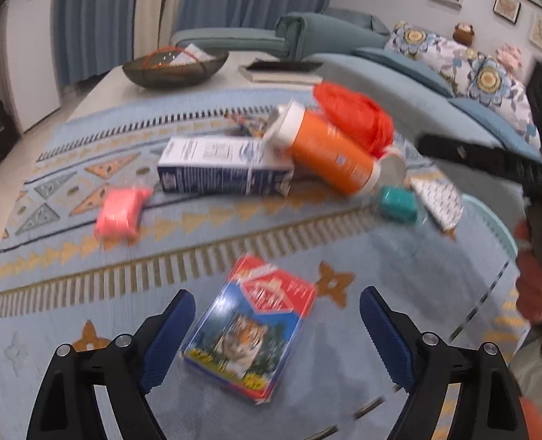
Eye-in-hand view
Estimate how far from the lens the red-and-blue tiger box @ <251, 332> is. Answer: 5.2in
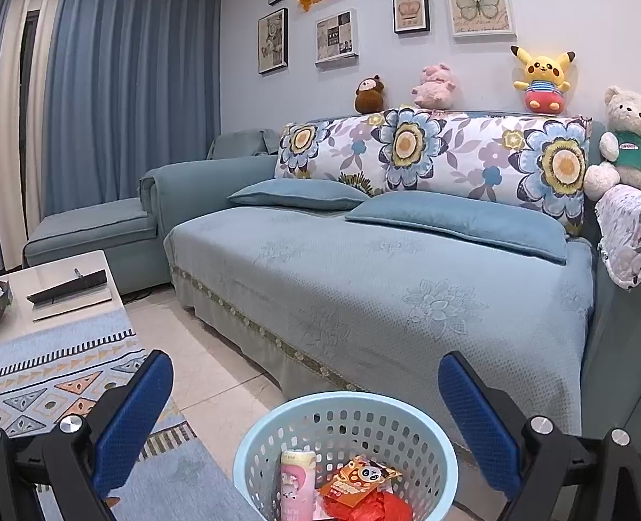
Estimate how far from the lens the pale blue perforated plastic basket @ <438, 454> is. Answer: 13.8in
